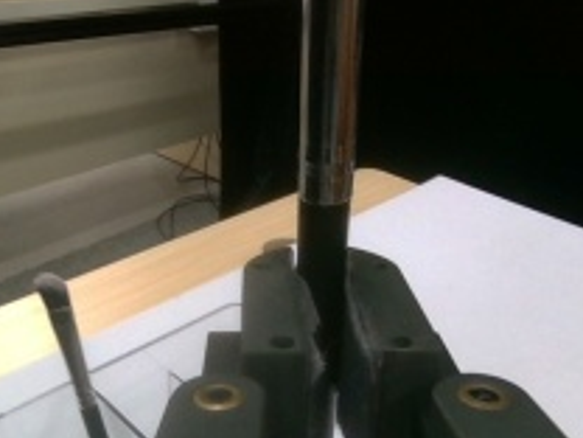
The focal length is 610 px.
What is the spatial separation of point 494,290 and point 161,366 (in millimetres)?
345

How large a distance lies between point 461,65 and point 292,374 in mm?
1247

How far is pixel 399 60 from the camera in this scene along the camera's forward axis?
1347 mm

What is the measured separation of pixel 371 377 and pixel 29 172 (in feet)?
5.423

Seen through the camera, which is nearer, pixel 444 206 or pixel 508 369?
pixel 508 369

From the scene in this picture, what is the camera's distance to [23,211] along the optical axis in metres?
1.868

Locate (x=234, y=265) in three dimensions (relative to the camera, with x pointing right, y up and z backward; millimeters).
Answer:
(-54, -43, -558)

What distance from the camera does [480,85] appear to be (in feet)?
3.972

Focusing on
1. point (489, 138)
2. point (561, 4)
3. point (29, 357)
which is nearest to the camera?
point (29, 357)

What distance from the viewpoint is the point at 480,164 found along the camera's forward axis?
4.113 feet

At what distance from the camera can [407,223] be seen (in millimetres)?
620

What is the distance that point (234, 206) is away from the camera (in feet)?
5.384

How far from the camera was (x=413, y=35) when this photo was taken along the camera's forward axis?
4.268 feet

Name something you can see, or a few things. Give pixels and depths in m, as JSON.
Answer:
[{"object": "holder", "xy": [29, 430], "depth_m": 0.215}]

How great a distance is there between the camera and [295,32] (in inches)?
59.66

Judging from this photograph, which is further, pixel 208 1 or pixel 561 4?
pixel 208 1

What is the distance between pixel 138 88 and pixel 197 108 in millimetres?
264

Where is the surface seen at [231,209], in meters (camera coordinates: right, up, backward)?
(-0.164, 0.025, -1.635)
